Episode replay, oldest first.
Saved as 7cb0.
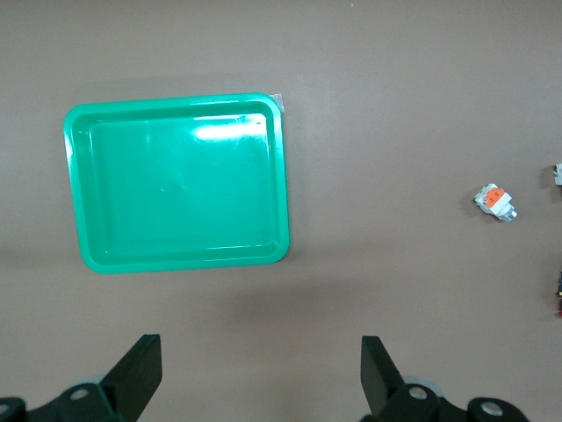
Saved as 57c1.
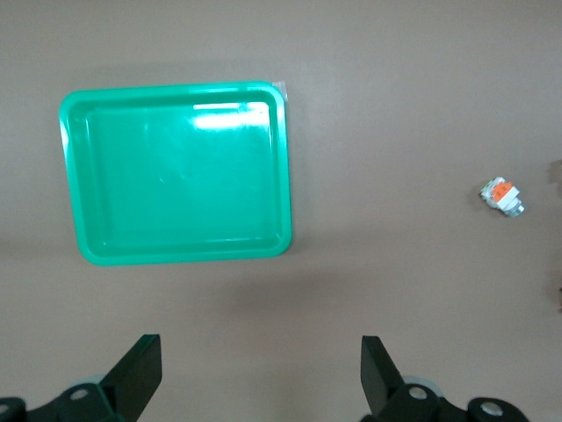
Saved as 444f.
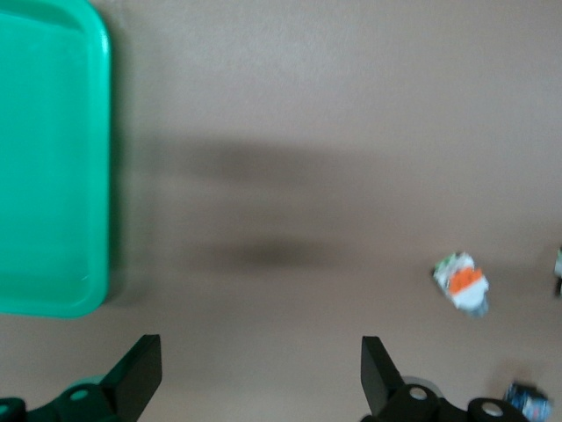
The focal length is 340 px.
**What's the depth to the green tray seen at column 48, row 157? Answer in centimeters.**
28.2 cm.

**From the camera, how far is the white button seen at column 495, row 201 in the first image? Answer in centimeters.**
53.0 cm.

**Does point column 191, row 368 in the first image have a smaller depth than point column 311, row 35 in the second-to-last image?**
No.

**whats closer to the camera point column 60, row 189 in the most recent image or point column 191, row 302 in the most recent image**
Point column 60, row 189 in the most recent image.

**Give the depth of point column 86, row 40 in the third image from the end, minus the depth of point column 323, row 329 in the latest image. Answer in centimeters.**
16.1 cm.

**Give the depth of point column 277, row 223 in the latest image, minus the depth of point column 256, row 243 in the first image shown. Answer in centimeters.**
-24.3 cm.

